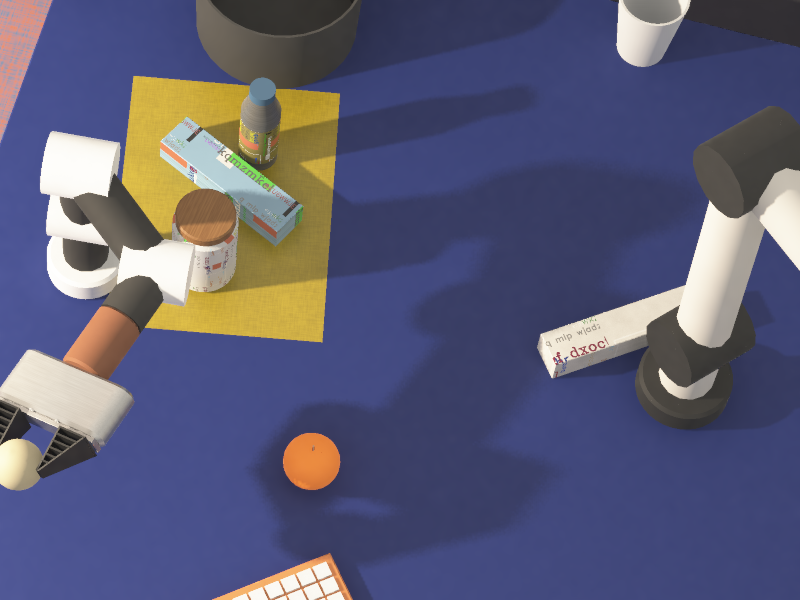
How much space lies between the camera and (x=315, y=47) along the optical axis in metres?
3.47

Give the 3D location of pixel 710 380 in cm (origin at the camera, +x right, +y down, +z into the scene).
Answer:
(34.6, 9.0, 331.4)

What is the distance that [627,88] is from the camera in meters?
3.57

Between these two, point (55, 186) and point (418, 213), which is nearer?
point (55, 186)

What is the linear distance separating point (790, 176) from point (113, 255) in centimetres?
83.5

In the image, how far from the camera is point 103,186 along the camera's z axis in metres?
3.14

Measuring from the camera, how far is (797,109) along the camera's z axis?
11.737 ft

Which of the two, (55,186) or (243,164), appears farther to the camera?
(243,164)

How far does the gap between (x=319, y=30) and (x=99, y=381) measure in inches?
22.37

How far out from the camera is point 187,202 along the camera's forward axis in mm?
3309

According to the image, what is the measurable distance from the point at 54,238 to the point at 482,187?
507mm

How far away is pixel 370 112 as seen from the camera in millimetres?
3526

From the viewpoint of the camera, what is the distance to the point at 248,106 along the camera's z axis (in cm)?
338.0

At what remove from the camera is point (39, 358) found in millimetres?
3131

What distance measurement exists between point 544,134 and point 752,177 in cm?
64.2

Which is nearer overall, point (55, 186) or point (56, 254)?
point (55, 186)

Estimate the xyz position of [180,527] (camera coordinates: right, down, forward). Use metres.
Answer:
(-0.240, 0.249, 3.253)
